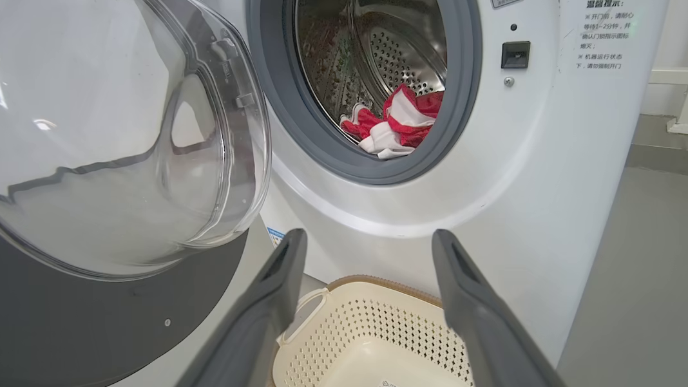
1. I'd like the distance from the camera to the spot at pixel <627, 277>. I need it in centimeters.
Approximately 56.8 cm
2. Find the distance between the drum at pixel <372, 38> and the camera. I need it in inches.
Approximately 25.8 in
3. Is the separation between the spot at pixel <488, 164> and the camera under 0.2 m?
Nope
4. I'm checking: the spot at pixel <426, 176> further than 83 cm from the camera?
Nope
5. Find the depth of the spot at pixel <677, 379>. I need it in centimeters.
Approximately 41.2 cm
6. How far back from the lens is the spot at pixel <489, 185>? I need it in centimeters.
Approximately 33.5 cm
